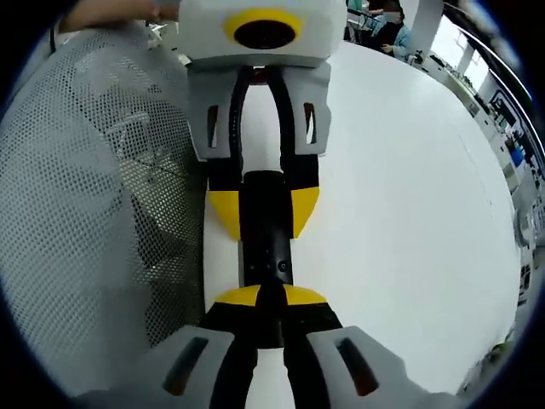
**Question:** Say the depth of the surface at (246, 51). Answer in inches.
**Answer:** It's 2.6 in away.

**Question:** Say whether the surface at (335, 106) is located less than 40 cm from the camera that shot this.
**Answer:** Yep

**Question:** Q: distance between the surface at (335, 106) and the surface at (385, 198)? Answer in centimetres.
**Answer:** It comes to 16.5 cm.

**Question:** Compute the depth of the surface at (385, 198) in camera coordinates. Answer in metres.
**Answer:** 0.180 m.

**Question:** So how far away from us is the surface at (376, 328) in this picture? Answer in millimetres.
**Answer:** About 126 mm.

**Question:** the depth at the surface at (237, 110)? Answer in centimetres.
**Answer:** I'd estimate 10.8 cm.

